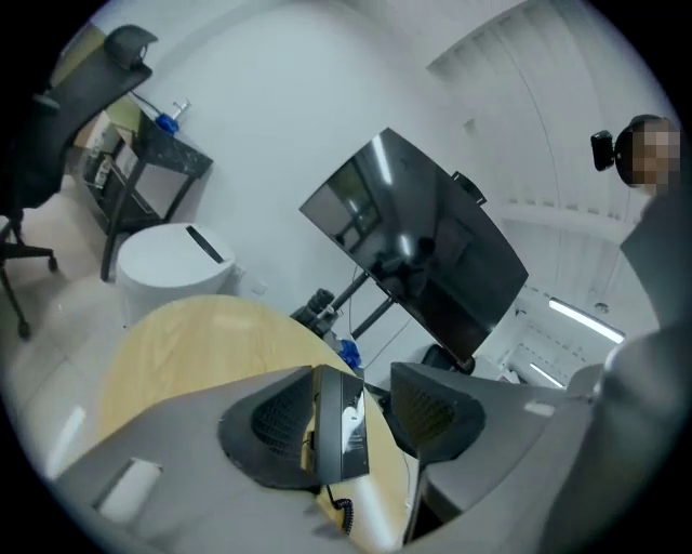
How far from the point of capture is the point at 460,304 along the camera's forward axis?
708mm

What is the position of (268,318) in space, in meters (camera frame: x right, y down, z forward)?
(-0.204, 0.105, 0.387)

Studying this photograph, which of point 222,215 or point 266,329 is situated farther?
point 222,215

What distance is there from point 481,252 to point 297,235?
1.033 m

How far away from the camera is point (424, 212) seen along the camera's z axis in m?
0.702

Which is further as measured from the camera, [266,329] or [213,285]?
[213,285]

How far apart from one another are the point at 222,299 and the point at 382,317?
4.171 feet

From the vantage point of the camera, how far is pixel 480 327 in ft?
2.281

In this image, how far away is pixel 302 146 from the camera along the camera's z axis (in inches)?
30.84

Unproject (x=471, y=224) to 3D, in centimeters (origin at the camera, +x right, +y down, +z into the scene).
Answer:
(62.2, -26.9, 68.5)

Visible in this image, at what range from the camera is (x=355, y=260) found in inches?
29.32

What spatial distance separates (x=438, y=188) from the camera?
0.688m

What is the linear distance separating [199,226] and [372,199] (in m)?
0.980

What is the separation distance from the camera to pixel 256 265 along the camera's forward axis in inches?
37.73

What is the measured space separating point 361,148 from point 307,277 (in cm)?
82.7

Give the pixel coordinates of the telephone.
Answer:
(341, 438)

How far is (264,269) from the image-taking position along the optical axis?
0.981 m

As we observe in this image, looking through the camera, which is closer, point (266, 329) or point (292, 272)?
point (266, 329)
